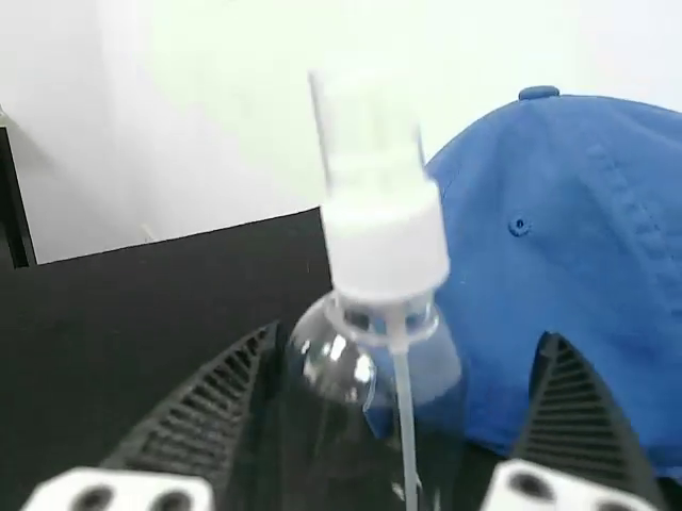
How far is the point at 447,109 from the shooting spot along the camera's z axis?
1.304 ft

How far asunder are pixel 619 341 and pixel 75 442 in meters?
0.194

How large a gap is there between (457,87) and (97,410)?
331 millimetres

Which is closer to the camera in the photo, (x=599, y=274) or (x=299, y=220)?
(x=599, y=274)

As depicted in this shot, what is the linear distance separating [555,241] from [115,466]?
0.473ft

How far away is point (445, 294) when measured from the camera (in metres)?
0.167

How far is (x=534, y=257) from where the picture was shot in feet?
0.544

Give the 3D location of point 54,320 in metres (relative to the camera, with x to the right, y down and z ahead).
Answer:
(-0.148, 0.037, 0.256)

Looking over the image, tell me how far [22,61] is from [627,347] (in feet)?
4.747

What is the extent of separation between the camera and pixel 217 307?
10.29 inches

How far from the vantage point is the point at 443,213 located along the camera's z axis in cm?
17.8

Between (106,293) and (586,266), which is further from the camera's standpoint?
(106,293)

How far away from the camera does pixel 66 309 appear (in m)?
0.265

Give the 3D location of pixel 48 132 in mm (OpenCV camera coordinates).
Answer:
(-761, -317, 1291)

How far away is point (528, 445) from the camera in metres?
0.085

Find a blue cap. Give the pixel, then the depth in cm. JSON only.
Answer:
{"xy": [575, 213], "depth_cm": 16.1}

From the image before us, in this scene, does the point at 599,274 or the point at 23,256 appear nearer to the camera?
the point at 599,274

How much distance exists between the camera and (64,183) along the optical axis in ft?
4.532
